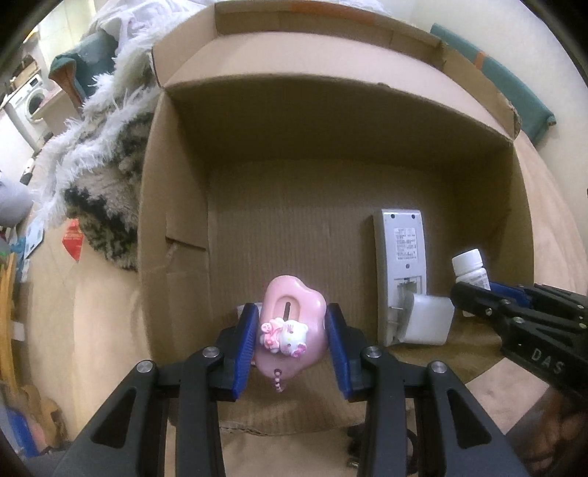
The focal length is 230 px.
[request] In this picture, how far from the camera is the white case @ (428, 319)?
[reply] 15.1cm
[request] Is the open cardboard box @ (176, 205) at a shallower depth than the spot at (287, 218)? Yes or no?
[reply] yes
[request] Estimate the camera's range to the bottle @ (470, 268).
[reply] 12.5cm
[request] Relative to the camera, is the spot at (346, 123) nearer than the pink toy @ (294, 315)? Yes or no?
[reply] no
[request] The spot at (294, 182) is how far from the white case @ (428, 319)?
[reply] 16.3cm
